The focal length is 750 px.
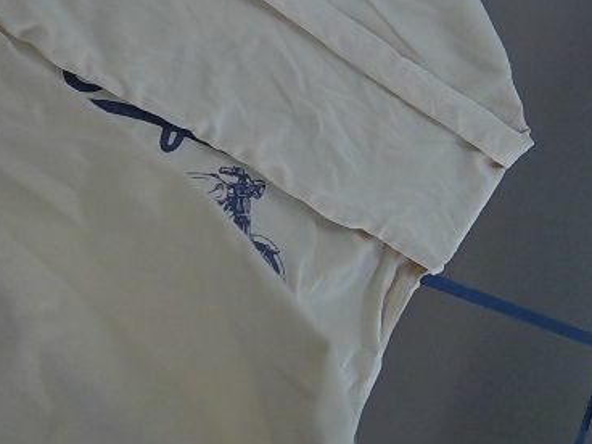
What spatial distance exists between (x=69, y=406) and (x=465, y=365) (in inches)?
16.73

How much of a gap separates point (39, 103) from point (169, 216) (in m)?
0.058

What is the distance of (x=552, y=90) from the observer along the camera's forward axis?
0.580 m

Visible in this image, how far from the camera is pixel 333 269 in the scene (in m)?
0.496

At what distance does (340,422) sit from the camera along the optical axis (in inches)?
7.38

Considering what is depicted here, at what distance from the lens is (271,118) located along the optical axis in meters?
0.457

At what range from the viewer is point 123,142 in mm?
231

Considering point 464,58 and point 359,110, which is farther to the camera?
point 464,58

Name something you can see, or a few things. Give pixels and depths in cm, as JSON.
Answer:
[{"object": "folded sleeve", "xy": [291, 95], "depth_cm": 46.2}]

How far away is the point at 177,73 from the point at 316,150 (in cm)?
10.3

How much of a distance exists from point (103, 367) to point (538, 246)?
1.510 ft

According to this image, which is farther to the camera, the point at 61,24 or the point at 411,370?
the point at 411,370

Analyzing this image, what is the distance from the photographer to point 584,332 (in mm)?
645

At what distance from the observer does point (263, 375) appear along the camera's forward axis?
0.671 feet

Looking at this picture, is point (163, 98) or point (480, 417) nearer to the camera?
point (163, 98)

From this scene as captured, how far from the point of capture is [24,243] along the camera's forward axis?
0.222 m

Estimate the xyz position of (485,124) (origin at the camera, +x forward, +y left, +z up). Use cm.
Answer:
(53.1, -13.3, 6.9)

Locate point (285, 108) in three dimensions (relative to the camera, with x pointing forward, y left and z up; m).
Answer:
(0.461, 0.007, 0.070)
